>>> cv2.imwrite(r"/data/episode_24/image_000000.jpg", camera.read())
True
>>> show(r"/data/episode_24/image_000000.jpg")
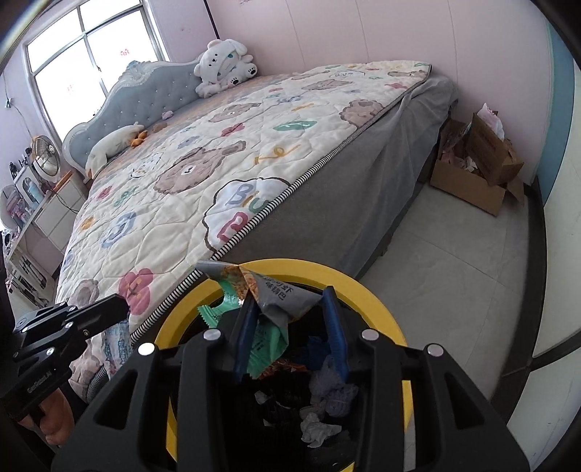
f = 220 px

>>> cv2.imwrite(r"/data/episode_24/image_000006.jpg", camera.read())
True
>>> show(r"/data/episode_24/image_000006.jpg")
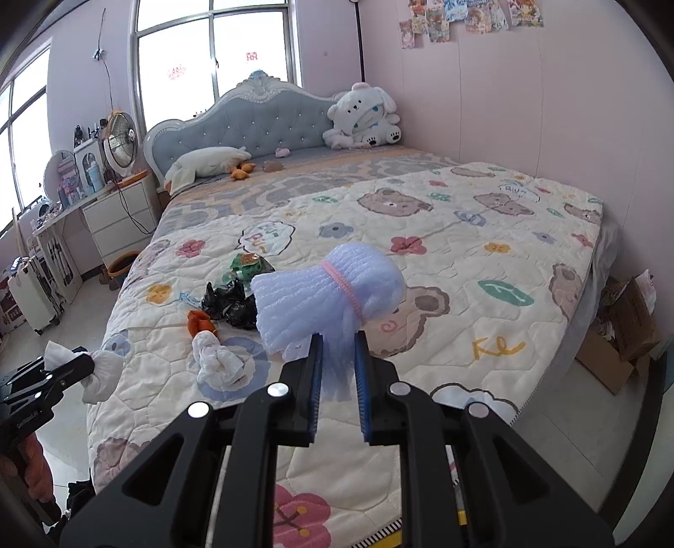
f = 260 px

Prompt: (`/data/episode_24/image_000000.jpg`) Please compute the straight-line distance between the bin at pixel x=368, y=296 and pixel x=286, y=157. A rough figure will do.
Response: Around 0.27 m.

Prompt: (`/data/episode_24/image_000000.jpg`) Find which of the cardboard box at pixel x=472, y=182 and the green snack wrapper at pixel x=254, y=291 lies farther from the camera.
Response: The cardboard box is deeper.

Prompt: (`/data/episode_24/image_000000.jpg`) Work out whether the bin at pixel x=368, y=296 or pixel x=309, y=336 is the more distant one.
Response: Pixel x=309, y=336 is further away.

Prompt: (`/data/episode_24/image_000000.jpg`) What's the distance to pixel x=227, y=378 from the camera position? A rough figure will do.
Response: Roughly 0.06 m from the viewpoint.

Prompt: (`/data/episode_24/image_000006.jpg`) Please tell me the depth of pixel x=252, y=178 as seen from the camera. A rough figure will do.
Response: That's 1.34 m.

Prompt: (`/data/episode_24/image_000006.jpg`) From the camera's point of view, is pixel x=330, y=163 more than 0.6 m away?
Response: Yes

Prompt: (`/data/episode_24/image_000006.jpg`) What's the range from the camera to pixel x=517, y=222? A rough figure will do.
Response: Approximately 0.63 m.

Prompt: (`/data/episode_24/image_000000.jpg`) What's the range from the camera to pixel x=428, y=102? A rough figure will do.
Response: Depth: 0.61 m.

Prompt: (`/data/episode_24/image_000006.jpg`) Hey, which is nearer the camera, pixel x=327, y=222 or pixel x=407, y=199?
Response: That would be pixel x=327, y=222.

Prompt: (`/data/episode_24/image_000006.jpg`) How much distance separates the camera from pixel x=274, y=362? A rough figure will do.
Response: Pixel x=274, y=362 sits about 0.31 m away.

